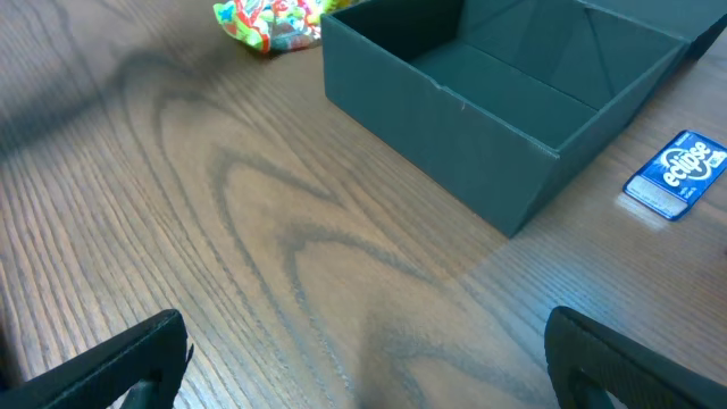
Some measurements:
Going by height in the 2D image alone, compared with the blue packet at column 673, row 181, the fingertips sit lower.
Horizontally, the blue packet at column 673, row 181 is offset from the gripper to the right.
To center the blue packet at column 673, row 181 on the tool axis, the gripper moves 22 centimeters right and 2 centimeters down.
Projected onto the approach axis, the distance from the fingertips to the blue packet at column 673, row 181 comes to 17 centimeters.
